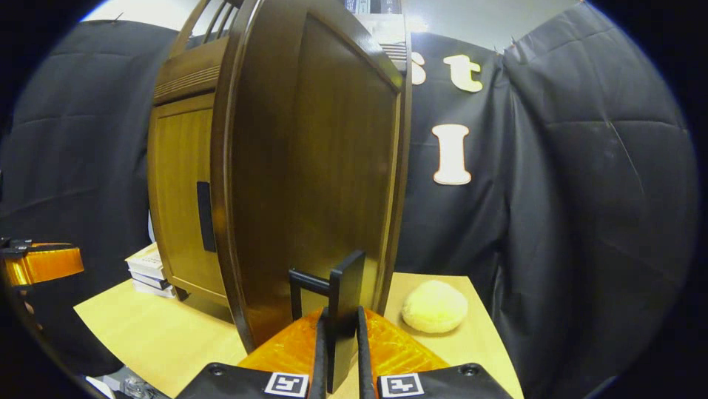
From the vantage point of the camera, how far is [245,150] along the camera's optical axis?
0.114 m

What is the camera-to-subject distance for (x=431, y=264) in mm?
1044

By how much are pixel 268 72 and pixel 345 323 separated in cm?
17.1

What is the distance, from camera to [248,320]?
0.390 ft

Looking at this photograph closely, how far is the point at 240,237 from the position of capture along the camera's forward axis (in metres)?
0.117

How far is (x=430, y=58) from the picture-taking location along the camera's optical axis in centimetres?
98.6

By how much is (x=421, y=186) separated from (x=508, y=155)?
18.46 inches

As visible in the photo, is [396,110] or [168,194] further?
[168,194]

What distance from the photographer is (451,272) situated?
103.5 cm

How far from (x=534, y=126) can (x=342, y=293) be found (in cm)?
108.4

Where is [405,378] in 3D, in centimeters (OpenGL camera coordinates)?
(1.9, -7.3, -6.1)

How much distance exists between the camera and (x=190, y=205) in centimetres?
39.3

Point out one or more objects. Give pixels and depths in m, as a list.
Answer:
- pale fuzzy ball (434, 306): 0.487 m

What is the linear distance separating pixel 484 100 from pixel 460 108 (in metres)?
0.169

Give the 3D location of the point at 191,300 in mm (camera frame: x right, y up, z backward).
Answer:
(-472, -330, -514)

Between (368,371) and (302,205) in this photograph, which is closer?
(368,371)

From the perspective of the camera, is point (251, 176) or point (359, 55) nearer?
point (251, 176)

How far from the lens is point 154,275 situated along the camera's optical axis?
47.4 centimetres
